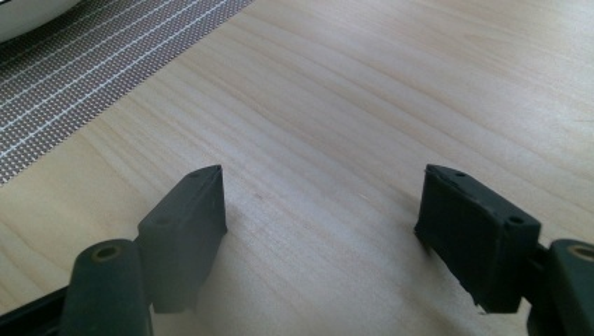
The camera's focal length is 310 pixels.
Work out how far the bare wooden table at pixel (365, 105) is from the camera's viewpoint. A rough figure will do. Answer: 132 mm from the camera.
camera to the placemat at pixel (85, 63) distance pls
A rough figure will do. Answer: The camera is 146 mm from the placemat at pixel (85, 63).
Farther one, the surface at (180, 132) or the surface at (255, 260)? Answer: That's the surface at (180, 132).
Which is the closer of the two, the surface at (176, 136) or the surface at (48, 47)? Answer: Going with the surface at (176, 136).
